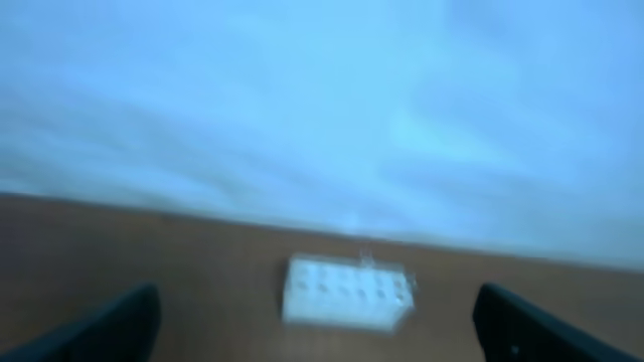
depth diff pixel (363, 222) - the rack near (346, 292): 7 inches
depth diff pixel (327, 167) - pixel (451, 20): 6 inches
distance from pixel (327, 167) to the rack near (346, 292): 8 inches
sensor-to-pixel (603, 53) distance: 17 inches
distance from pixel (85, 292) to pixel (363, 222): 18 inches
